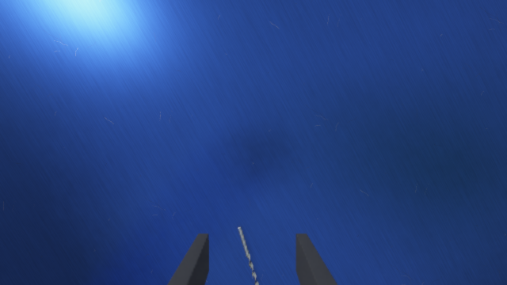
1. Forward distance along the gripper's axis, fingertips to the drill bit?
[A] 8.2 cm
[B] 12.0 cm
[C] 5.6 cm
B
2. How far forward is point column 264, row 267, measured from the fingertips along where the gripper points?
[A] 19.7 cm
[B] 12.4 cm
B
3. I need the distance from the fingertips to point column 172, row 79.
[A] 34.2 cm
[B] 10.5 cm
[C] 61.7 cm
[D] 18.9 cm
D
